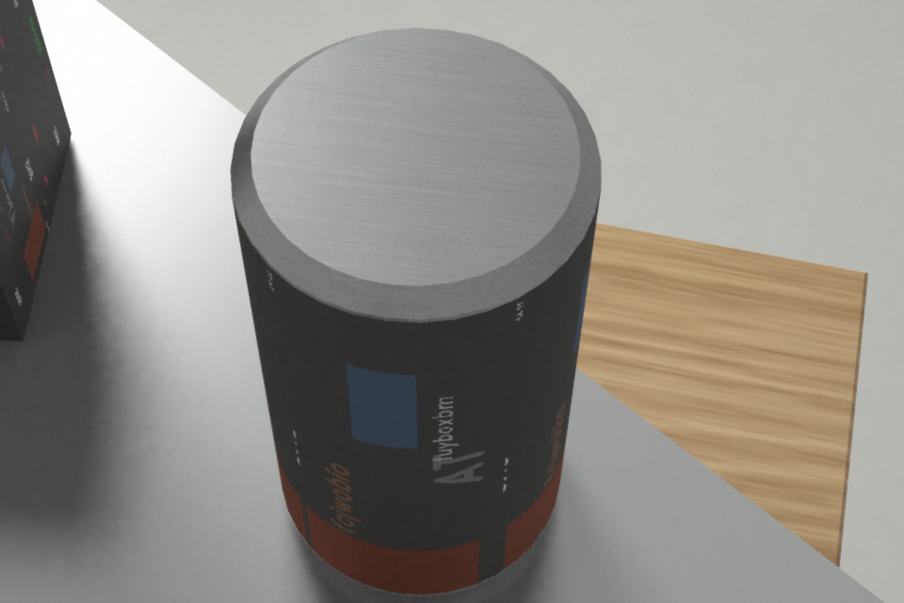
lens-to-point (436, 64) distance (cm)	29
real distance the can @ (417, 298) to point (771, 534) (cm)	15
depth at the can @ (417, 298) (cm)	27
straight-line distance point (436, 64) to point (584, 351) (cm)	45
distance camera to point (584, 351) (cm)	74
